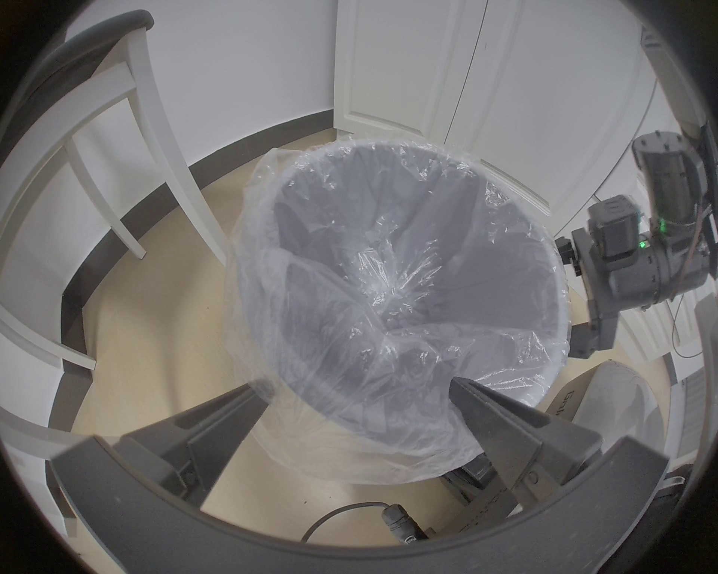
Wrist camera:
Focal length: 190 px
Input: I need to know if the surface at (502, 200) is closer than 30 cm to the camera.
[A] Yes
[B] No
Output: A
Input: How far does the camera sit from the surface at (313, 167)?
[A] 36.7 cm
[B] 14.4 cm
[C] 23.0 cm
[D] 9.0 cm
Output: B
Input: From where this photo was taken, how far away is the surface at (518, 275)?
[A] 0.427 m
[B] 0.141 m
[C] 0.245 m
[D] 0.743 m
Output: B
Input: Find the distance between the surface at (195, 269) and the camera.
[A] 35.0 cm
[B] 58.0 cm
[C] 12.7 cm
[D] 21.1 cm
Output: A
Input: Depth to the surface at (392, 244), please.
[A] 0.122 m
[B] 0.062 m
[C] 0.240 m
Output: C
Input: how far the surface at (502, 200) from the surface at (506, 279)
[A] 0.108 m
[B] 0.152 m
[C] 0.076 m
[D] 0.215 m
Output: C
